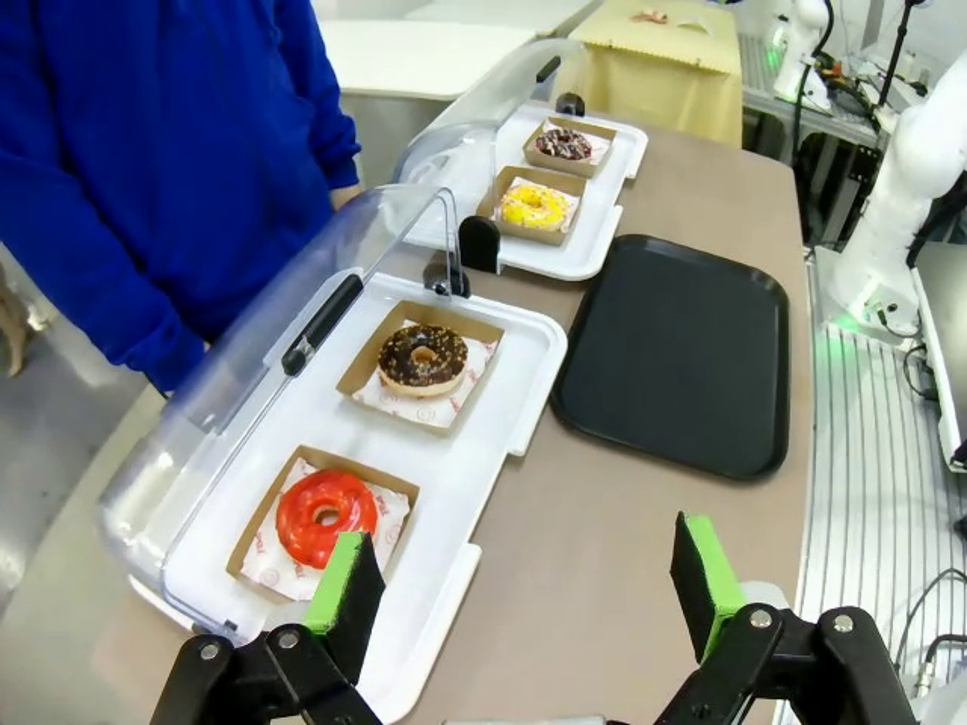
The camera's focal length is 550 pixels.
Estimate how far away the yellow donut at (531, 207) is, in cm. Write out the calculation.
Physical size ≈ 8.9 cm
Edges: (500, 203), (563, 211)
Size in pixels = sqrt((563 - 500)^2 + (211 - 203)^2) = 64 px
Depth = focal length * physical size / size in pixels = 550 * 8.9 / 64 = 76.5 cm
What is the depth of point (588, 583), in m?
0.45
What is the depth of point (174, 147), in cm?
46.9
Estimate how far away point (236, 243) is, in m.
0.59
